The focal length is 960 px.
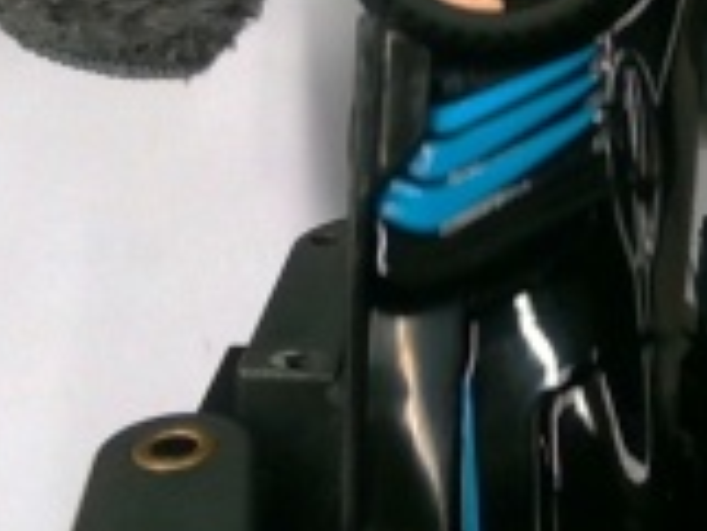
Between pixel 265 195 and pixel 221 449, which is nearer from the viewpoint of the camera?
pixel 221 449

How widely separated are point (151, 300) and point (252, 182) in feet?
0.117

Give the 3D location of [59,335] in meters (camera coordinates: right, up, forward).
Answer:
(-0.061, -0.014, 0.208)

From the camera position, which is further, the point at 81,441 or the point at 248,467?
the point at 81,441

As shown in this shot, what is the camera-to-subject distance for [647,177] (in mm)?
73

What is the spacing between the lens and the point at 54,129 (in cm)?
24.0

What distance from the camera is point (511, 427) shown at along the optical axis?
7.1 cm

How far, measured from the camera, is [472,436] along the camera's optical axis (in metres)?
0.072

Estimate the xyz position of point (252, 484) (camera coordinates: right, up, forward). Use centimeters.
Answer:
(-0.7, -1.5, 6.6)

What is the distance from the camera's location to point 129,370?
0.201m

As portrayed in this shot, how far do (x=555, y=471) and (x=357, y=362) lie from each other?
1.7 centimetres

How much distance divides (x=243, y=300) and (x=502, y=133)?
5.47 inches

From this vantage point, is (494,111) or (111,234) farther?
(111,234)

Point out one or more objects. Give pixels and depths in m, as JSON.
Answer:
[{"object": "black toy car", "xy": [507, 353], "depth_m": 0.072}]

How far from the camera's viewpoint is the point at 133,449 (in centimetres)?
6.9

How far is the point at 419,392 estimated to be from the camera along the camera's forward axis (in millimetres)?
73

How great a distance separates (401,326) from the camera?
7.4 centimetres

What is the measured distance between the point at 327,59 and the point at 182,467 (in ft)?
0.606
